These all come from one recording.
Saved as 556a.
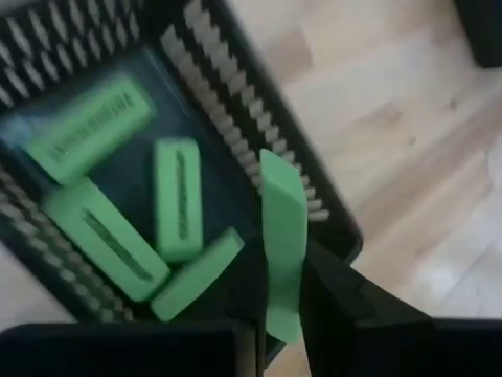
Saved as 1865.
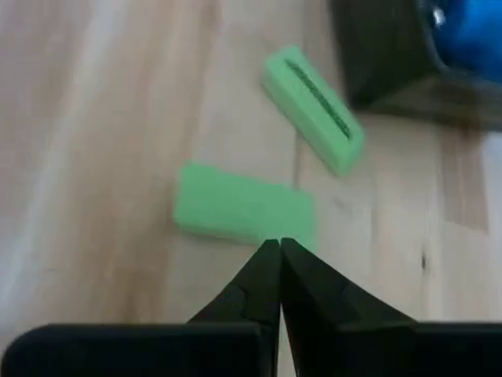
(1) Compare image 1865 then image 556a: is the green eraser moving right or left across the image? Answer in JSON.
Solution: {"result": "left"}
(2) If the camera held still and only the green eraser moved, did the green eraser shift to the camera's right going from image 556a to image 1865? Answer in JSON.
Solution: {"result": "yes"}
